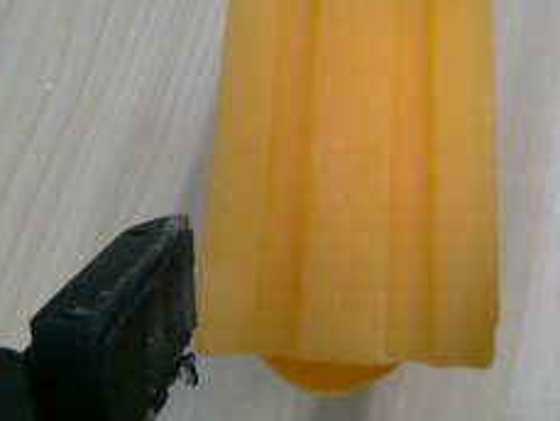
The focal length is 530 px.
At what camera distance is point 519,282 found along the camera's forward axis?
0.637ft

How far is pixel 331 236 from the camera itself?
0.124 meters

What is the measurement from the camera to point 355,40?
0.444 feet

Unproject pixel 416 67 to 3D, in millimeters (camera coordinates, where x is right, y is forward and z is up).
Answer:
(36, 134, 37)

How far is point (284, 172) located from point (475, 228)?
48 mm

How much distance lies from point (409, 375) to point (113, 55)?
0.632 ft

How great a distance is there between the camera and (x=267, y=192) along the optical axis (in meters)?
0.132

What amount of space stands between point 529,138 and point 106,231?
0.180 metres

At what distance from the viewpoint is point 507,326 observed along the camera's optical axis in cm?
19.1

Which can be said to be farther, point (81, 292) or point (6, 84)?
point (6, 84)

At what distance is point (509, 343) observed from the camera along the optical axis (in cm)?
18.9

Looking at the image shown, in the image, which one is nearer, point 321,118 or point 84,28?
point 321,118

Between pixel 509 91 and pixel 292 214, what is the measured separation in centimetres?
13.5

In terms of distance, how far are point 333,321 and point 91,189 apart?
15.5 centimetres

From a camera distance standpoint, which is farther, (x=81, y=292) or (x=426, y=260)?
(x=426, y=260)

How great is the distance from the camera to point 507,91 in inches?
8.40

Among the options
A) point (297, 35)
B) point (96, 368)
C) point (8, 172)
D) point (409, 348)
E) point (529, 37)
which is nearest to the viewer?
point (96, 368)

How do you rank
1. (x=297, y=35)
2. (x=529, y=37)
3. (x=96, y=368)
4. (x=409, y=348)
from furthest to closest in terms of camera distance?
(x=529, y=37) → (x=297, y=35) → (x=409, y=348) → (x=96, y=368)

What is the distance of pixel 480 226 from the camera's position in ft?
0.390

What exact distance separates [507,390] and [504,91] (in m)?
0.120

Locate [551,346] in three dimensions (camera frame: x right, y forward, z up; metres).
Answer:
(0.101, 0.186, -0.051)

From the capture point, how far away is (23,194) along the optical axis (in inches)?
9.61

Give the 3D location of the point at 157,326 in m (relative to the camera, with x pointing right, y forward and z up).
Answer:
(-0.018, 0.081, -0.017)
